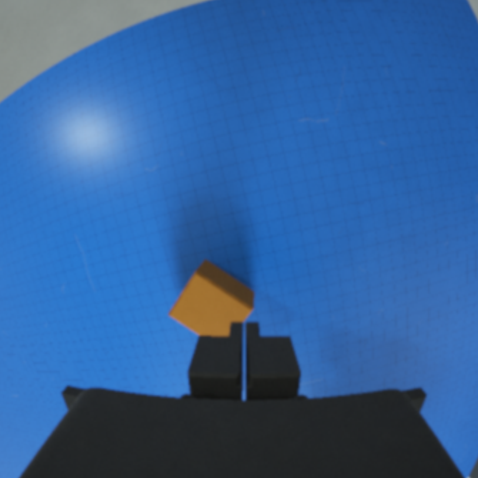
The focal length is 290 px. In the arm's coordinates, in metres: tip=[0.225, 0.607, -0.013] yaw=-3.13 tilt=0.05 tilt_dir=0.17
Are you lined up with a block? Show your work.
Block: at (211, 301)
Where the gripper would land: (248, 300)
Error right in the picture ~ -0.019 m
Error up in the picture ~ 0.010 m
Picture right, in the arm's axes = (cos(yaw), sin(yaw)) = (cos(-3.13), sin(-3.13)) = (-1.000, -0.012)
Picture up, in the arm's axes = (-sin(yaw), cos(yaw)) = (0.012, -1.000)
Move = error right * picture right + error up * picture up = -0.019 * (-1.000, -0.012) + 0.010 * (0.012, -1.000) = (0.019, -0.010) m
Goal = tip + move = (0.225, 0.607) + (0.019, -0.010) = (0.244, 0.597) m
Length of the move = sqrt(0.019**2 + (-0.010)**2) = 0.021 m
Lined up (within 0.02 m)? 0.021 >= 0.02, so no
